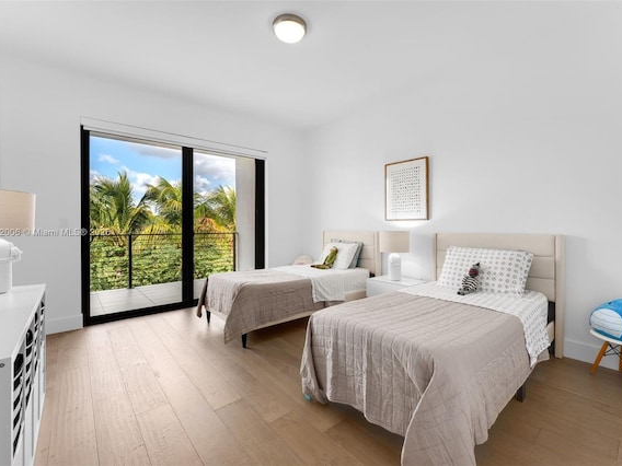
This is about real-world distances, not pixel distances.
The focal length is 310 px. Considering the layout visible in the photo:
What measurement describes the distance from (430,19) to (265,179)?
315 cm

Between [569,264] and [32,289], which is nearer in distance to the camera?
[32,289]

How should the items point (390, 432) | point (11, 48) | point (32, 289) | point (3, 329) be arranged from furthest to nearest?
point (11, 48)
point (32, 289)
point (390, 432)
point (3, 329)

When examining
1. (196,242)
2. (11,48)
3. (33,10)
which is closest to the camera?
(33,10)

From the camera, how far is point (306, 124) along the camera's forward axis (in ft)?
16.2

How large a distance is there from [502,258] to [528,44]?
1.95 m

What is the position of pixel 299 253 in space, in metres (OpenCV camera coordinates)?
(-0.19, 0.35, 5.33)

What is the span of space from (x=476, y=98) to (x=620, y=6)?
3.61 ft

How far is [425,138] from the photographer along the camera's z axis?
3.50 metres

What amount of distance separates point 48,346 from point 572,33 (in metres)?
5.40

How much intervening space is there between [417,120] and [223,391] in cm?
337

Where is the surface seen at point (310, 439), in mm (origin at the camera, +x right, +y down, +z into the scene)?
(1, 1107, 1637)

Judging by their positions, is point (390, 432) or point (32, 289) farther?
point (32, 289)

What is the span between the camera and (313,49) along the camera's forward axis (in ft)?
9.42

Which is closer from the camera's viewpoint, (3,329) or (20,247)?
(3,329)

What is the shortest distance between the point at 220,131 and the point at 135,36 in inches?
67.1

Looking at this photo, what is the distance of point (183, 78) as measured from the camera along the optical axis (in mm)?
3448

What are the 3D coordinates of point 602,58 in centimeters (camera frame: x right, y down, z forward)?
(231, -138, 233)

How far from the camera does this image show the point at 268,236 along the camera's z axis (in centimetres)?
492

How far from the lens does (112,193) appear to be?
12.6 feet

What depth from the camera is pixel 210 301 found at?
338cm

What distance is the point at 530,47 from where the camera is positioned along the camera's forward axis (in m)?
2.68

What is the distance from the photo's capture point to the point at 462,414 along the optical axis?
1.27 meters
